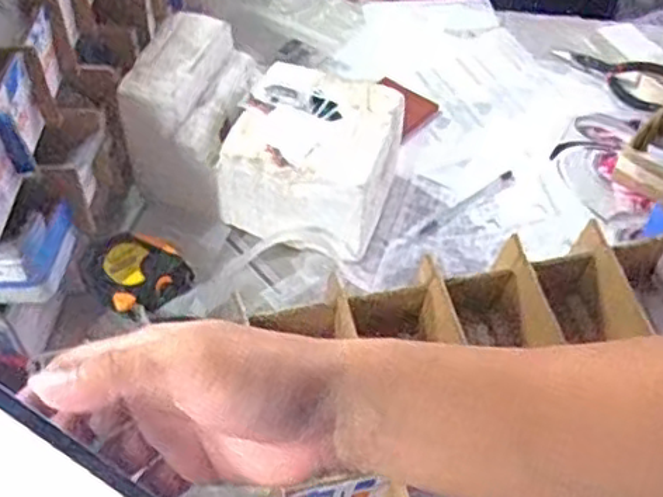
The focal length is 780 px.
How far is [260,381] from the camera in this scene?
11.70 inches

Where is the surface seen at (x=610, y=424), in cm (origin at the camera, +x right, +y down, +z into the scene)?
(11.5, 7.3, 32.6)

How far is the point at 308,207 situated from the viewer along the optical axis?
0.698m

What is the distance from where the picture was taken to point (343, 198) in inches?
26.45

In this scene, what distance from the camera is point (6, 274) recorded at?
57.8 cm

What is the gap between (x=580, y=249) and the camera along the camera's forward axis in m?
0.656

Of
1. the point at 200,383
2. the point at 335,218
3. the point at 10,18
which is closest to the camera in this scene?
the point at 200,383

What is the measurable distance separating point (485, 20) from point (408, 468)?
79.5 cm

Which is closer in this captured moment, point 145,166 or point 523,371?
point 523,371

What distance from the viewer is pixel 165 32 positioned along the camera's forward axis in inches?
28.80

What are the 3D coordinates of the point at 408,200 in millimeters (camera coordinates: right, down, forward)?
(79, -50, 811)

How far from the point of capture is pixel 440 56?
3.165ft

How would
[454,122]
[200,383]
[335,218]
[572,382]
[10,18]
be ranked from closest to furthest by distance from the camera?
[200,383]
[572,382]
[10,18]
[335,218]
[454,122]

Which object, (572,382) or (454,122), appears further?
(454,122)

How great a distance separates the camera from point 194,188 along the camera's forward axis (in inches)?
28.72

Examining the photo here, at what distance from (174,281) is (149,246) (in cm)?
4.0

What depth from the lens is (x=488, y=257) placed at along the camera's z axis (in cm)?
76.1

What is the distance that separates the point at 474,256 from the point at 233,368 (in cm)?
50.5

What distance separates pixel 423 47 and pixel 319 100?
28.6cm

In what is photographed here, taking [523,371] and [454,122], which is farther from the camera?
[454,122]

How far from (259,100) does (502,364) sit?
0.449 meters

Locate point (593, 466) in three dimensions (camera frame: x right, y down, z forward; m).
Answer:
(0.110, 0.091, 0.329)

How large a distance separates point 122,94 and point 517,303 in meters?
0.386
